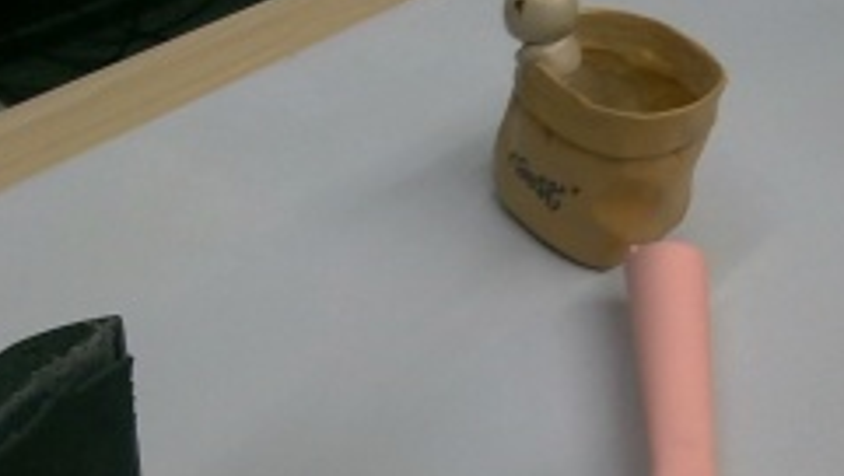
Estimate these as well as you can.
**Using clock directions with 12 straight ahead, is the cup nearer 3 o'clock or 9 o'clock for someone behind the camera facing the same way? Return JSON.**
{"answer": "3 o'clock"}

**Moving the cup which way, right or left, would make it less off-centre in the picture? Return JSON.**
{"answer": "left"}

